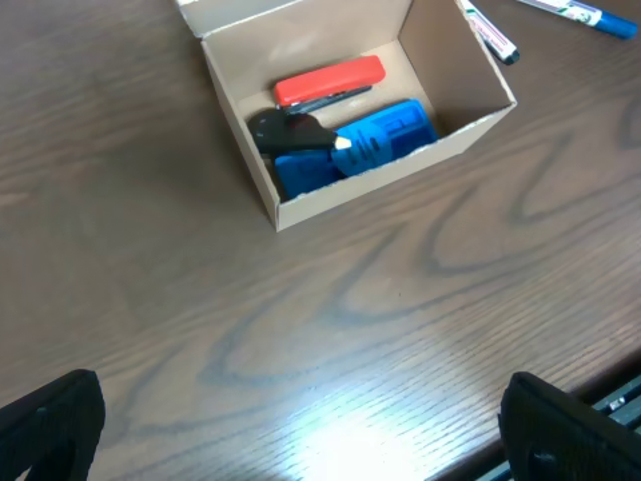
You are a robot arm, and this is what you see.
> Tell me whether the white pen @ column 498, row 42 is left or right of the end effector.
Right
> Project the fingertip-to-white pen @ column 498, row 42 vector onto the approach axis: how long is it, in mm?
Approximately 385 millimetres
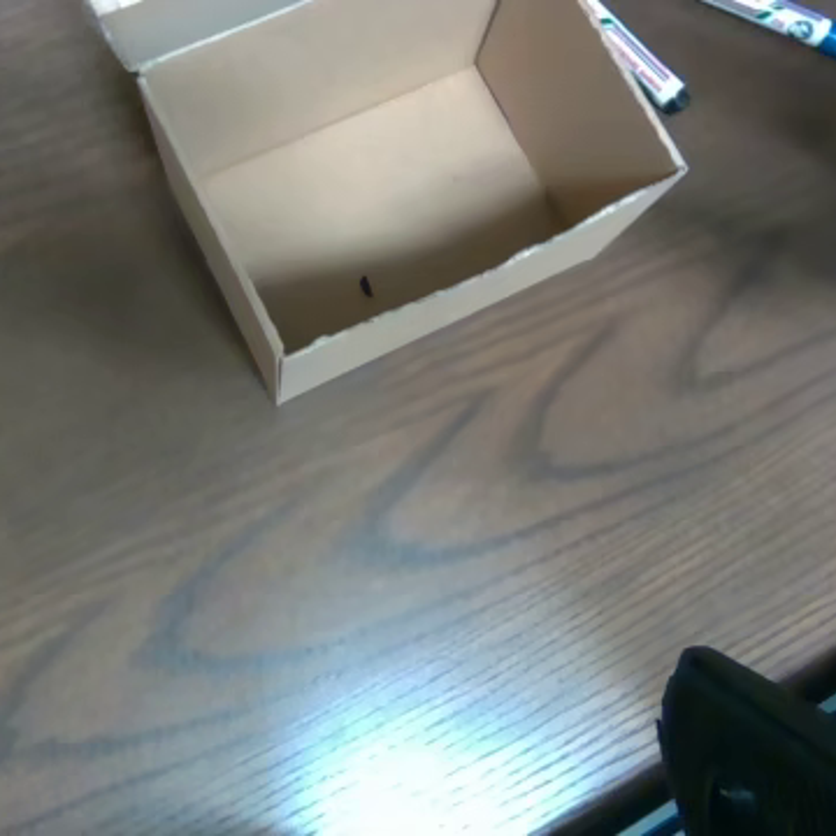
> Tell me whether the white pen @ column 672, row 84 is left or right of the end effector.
Right
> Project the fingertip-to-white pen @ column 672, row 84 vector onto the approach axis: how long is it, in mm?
Approximately 383 millimetres
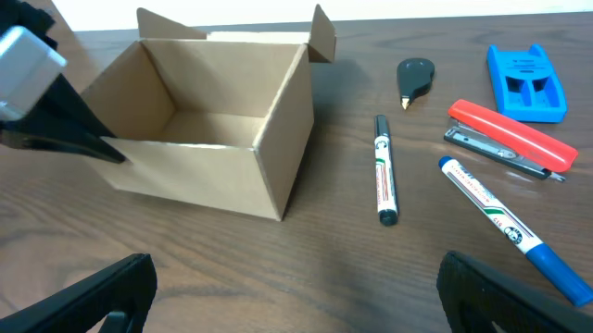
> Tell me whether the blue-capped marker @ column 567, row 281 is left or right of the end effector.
Right
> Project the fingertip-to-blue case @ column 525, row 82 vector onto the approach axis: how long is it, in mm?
Approximately 252 millimetres
